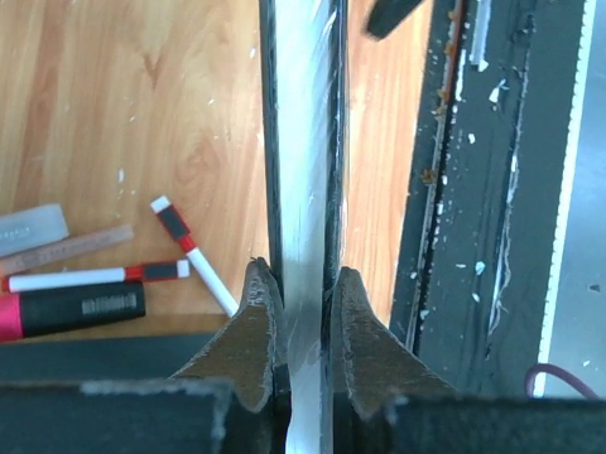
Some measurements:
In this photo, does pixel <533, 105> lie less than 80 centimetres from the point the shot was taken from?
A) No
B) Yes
B
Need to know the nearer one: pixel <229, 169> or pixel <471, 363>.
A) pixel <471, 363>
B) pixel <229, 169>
B
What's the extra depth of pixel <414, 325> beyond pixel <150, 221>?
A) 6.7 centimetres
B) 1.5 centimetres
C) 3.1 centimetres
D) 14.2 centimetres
A
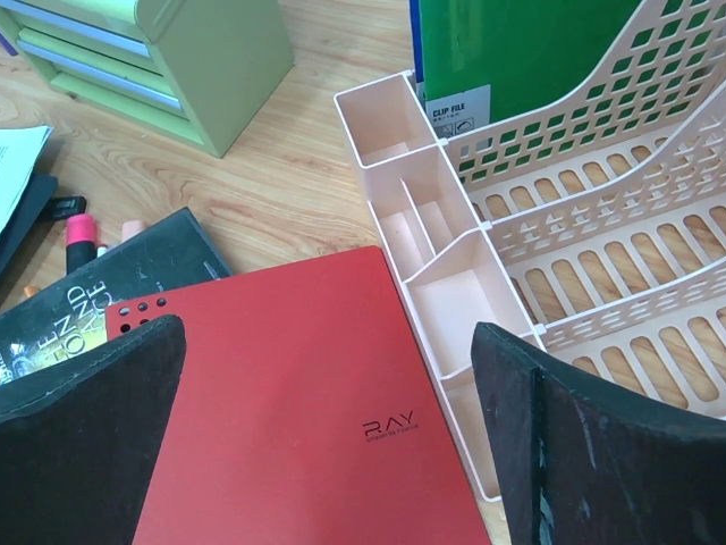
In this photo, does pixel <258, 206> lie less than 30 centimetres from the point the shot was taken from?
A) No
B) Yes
A
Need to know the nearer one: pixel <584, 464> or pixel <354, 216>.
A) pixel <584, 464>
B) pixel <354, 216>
A
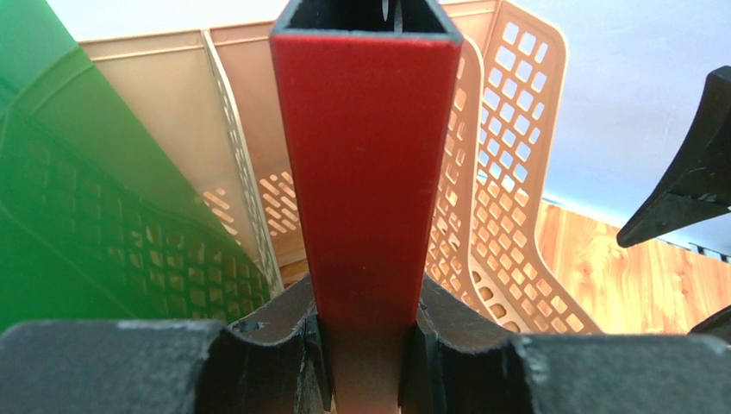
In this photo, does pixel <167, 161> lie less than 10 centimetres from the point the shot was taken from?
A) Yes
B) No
B
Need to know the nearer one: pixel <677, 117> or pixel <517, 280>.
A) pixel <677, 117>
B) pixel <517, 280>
B
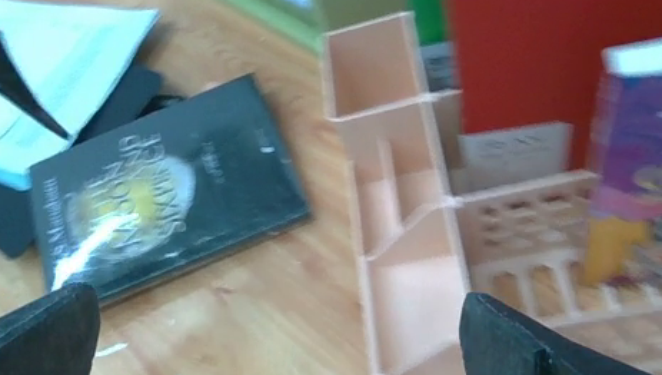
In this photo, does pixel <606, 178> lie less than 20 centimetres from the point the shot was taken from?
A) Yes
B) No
B
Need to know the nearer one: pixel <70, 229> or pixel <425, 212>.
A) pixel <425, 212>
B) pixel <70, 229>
A
